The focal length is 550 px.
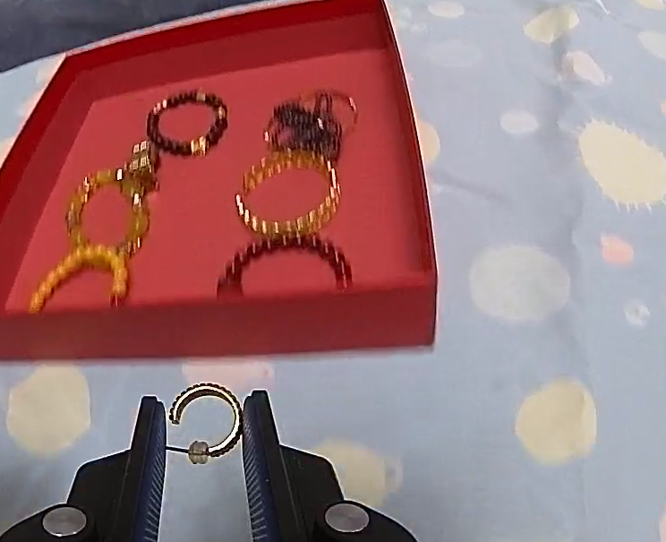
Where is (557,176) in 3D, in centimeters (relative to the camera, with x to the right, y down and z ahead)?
(12.2, -4.9, 27.8)

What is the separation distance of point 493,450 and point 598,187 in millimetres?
151

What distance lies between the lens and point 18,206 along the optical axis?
303mm

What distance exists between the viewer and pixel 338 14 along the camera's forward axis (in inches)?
13.92

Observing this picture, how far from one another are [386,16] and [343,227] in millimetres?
143

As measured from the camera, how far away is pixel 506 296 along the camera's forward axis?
0.243m

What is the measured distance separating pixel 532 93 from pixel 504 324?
0.170m

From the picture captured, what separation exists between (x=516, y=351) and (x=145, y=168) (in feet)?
0.776

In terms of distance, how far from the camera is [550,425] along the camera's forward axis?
8.04 inches

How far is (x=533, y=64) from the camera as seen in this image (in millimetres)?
345

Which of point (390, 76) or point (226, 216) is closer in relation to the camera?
point (226, 216)

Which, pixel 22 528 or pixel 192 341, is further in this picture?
pixel 192 341

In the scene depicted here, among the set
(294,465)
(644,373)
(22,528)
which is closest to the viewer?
(22,528)

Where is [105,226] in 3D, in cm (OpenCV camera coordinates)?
(-13.4, -2.7, 31.0)

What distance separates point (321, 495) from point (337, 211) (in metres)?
0.210

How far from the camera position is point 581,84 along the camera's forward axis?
0.314 m

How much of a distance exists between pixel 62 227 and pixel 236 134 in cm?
12.6

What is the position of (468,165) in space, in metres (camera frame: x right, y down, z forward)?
(0.076, -0.057, 0.296)

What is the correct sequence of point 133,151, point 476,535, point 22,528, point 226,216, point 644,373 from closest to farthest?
point 22,528, point 476,535, point 644,373, point 226,216, point 133,151

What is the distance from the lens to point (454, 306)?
24.4cm

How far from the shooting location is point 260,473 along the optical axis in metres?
0.094

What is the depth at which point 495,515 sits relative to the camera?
0.187m
